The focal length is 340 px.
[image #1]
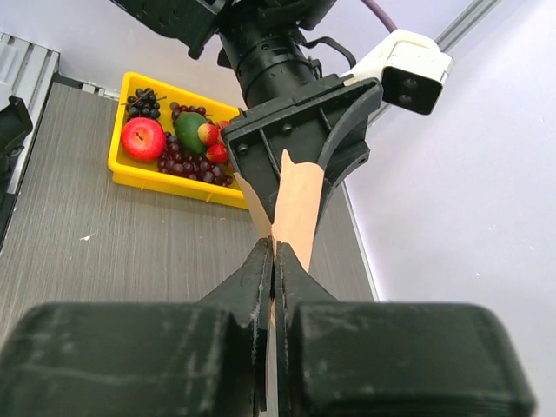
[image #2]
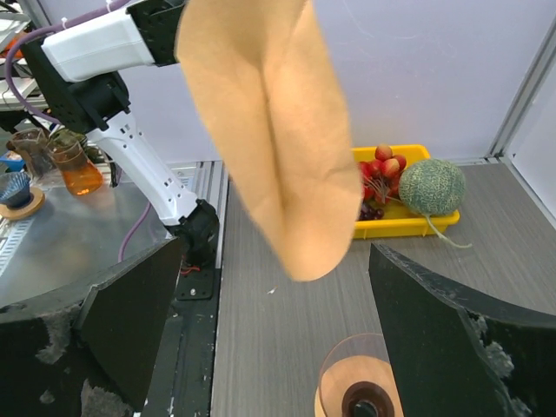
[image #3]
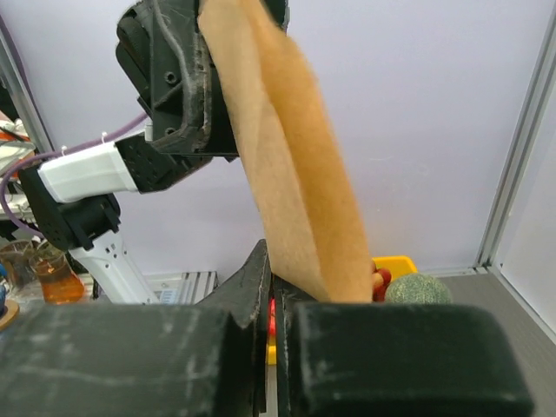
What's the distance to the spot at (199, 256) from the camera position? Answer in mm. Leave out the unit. 885
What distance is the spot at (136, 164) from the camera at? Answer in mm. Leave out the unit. 335
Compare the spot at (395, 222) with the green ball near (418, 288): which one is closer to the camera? green ball near (418, 288)
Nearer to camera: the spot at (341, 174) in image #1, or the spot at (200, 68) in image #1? spot at (341, 174) in image #1
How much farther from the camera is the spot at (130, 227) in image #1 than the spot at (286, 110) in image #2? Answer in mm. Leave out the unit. 417
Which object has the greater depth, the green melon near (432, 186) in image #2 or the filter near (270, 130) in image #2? green melon
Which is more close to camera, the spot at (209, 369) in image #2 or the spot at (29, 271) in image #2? spot at (209, 369) in image #2
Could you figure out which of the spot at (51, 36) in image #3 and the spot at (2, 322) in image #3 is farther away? spot at (2, 322) in image #3
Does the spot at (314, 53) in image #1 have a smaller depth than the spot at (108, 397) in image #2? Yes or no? No.
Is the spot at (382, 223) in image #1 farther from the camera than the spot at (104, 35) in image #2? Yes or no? Yes.
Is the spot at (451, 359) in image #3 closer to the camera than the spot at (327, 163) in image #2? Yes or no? Yes.
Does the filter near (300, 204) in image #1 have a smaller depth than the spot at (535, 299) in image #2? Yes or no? Yes.
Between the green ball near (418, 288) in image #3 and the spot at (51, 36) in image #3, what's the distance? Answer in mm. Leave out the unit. 808
